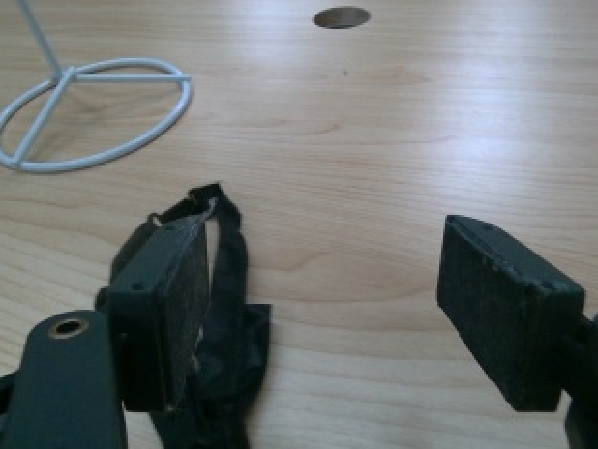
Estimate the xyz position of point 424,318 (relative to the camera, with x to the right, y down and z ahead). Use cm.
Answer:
(4.8, 3.6, 16.0)

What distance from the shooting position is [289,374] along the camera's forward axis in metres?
0.150

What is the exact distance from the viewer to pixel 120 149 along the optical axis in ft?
0.811

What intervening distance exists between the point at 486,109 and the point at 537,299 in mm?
209

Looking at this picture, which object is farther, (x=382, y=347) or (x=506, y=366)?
(x=382, y=347)

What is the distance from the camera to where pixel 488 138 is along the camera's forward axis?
0.230 meters

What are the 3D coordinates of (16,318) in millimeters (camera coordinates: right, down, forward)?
(-121, 40, 176)

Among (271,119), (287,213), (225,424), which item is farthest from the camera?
(271,119)

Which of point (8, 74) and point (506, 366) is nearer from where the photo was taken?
point (506, 366)

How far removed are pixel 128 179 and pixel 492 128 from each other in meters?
0.205

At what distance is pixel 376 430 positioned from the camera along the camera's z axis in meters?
0.135

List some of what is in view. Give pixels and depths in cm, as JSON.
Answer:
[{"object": "strap", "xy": [227, 320], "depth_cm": 14.8}]

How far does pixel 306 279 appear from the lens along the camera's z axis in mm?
177

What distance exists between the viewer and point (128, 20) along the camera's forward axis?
40.7 cm

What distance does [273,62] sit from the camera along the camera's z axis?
314mm

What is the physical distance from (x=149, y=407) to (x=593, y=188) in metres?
0.212

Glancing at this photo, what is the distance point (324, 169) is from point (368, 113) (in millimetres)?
58

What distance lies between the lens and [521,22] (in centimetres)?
32.3
